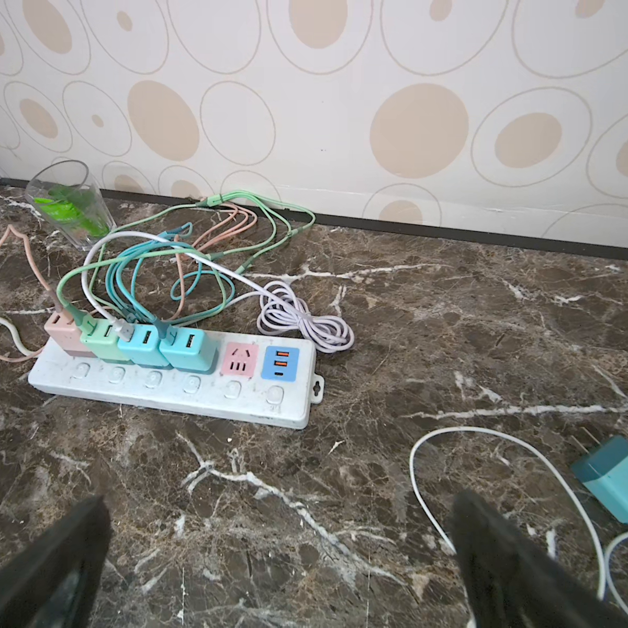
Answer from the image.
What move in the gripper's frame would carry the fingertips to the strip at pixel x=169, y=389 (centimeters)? Left: 10.9 cm, down: 12.9 cm, forward: 21.3 cm.
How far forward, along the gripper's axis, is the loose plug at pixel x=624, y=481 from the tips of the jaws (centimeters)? 12.1 cm.
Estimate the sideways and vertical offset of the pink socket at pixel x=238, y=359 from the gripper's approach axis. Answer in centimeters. Left: 4.2 cm, down: 10.9 cm.
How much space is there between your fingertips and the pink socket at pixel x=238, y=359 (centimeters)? 26.0 cm.
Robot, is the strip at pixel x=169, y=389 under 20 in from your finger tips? Yes.
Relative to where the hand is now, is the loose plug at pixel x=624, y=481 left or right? Right.
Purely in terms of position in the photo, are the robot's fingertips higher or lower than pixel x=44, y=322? Lower.
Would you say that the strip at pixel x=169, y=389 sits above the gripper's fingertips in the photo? Yes.
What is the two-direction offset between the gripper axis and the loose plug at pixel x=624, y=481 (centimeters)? Right: 25.6 cm, down: 13.5 cm.
